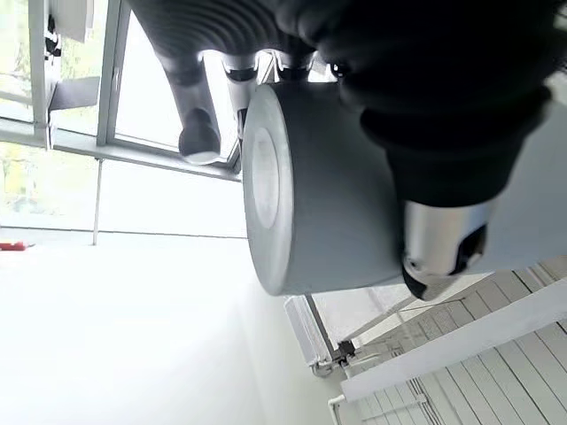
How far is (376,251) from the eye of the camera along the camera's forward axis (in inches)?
3.94

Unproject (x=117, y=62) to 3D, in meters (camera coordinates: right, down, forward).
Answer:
(-1.194, -1.164, 1.937)

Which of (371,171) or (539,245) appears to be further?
(539,245)

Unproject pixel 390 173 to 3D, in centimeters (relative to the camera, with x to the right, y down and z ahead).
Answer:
(3.1, -1.6, 8.3)

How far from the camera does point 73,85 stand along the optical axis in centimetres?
152.1

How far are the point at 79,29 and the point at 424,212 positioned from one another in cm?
170.0

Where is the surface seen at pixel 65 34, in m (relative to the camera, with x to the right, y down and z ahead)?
(-0.966, -0.841, 1.186)

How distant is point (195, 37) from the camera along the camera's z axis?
76 mm

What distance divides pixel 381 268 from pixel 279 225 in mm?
43

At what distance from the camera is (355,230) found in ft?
0.31

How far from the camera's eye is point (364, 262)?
0.336 feet

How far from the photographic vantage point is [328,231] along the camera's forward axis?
9.1 cm

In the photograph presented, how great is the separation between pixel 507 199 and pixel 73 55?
2.17 m

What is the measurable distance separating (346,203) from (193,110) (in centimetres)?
7.6

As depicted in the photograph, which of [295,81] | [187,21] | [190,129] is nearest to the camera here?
[187,21]

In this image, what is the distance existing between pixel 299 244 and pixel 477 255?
5.6 centimetres

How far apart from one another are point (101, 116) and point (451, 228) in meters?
2.78

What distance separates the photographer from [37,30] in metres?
1.05

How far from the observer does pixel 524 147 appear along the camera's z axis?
8.4cm

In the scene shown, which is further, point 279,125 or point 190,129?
point 190,129

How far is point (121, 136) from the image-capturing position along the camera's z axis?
8.031ft

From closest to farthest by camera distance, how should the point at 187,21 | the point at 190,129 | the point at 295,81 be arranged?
the point at 187,21 < the point at 295,81 < the point at 190,129
